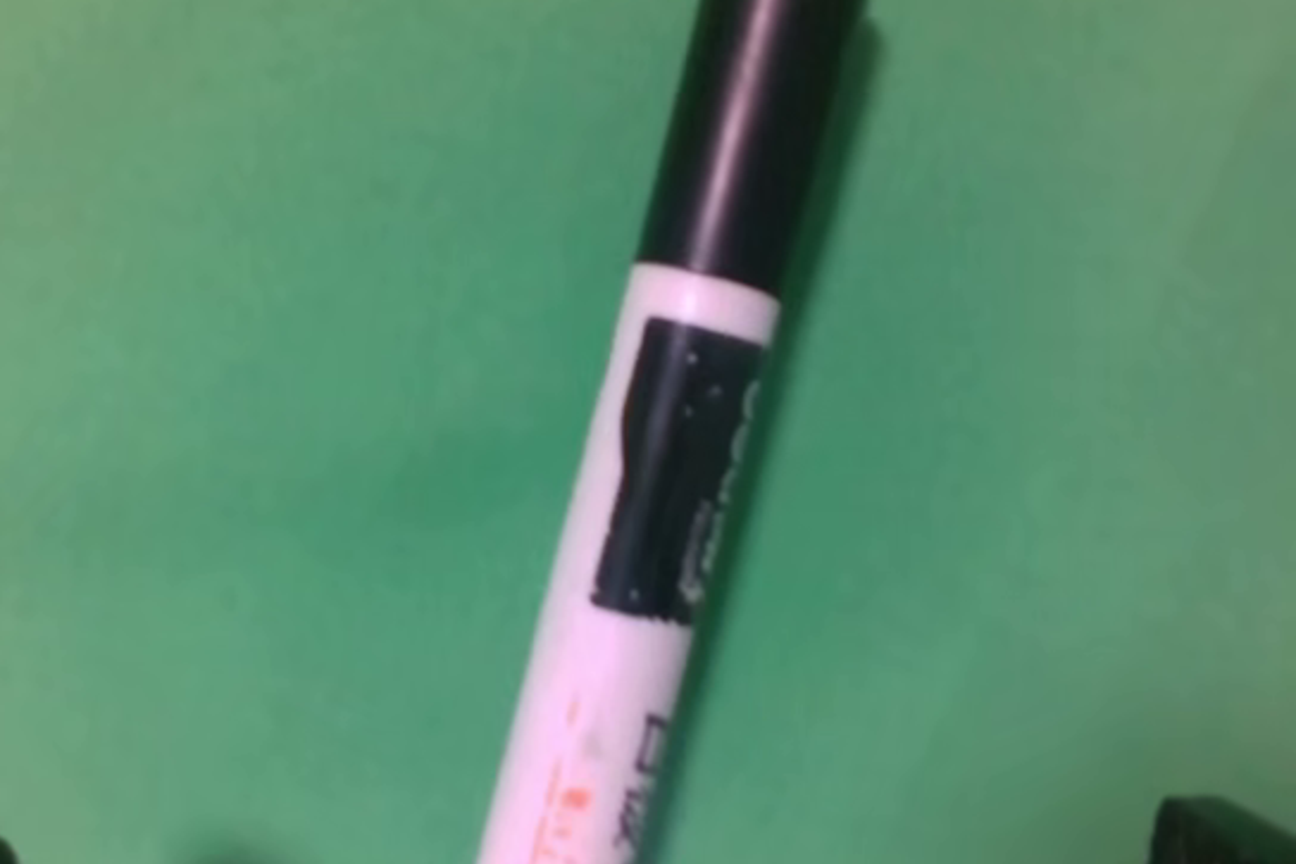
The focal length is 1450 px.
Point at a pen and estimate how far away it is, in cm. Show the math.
Position in the image: (653, 560)
Opposite edges: (573, 502), (718, 540)
Size in pixels = sqrt((718 - 573)**2 + (540 - 502)**2) = 150 px
True size ~ 1.5 cm
Distance = focal length * true size / size in pixels = 1450 * 1.5 / 150 = 14.5 cm
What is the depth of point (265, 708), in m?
0.151
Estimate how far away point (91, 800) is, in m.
0.151
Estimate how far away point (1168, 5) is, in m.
0.149
